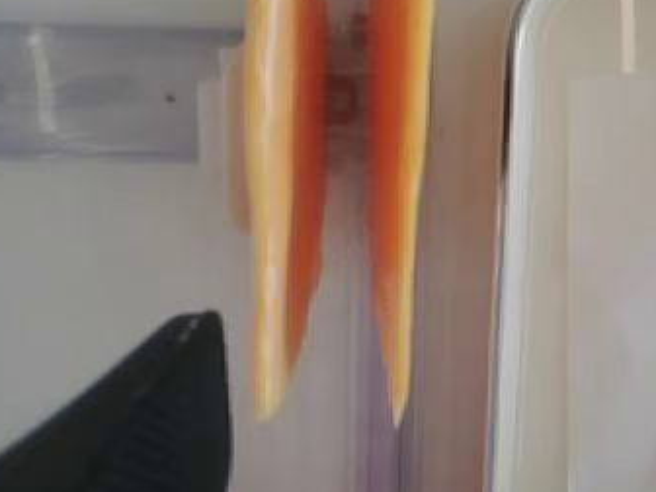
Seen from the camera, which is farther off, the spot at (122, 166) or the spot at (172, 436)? The spot at (122, 166) lies farther out.
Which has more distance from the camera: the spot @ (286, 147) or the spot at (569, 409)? The spot at (569, 409) is the more distant one.
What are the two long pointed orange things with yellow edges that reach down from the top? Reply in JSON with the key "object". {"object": "gripper fingers"}
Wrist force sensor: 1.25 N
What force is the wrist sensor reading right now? The wrist force sensor reads 1.25 N.
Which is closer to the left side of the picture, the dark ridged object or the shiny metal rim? the dark ridged object
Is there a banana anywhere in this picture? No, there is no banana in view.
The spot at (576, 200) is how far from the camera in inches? 9.8 inches or so.
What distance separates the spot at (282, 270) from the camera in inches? Approximately 6.1 inches.
